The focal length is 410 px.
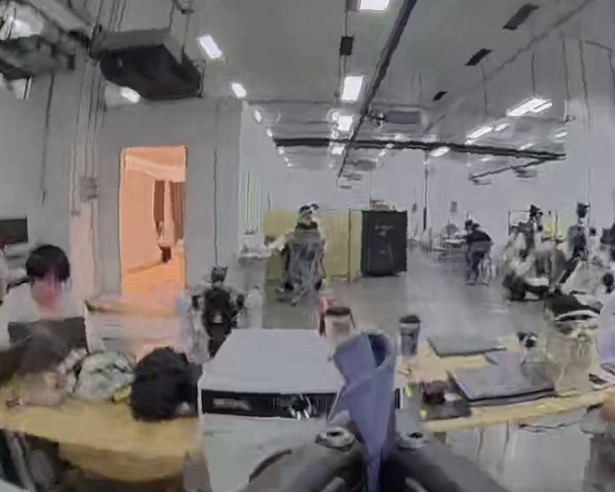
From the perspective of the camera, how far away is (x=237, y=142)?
594.6cm

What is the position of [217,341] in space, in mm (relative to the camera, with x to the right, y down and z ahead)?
(-561, 578, 2421)

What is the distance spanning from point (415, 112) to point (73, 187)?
21.307 feet

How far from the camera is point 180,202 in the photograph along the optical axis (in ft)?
19.781

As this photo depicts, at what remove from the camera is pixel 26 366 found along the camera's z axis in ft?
4.081

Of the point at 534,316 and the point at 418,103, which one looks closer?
the point at 534,316

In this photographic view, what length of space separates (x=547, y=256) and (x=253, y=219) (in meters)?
4.801

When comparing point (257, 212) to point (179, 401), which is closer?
point (179, 401)

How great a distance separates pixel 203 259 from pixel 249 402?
5.076 metres

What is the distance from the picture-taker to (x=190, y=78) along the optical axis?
541.6cm

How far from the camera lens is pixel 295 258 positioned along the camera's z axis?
18.430 feet

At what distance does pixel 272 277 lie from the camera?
19.628 feet

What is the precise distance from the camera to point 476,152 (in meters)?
7.602

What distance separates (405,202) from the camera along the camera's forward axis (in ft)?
26.517

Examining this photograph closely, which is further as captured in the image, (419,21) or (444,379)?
(419,21)

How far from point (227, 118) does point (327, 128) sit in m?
2.690

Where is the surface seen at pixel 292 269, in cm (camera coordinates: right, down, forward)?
(-21.6, 33.1, 563.0)

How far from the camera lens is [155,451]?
949 millimetres

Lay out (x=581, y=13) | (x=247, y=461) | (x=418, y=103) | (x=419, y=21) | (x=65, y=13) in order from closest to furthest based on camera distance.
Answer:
(x=247, y=461) < (x=65, y=13) < (x=581, y=13) < (x=419, y=21) < (x=418, y=103)

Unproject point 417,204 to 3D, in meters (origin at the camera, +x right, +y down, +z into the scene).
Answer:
(2.246, -0.864, 8.105)

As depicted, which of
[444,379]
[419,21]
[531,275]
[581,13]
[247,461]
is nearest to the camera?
[247,461]

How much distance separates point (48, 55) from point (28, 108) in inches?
40.14

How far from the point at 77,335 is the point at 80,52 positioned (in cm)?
551.5
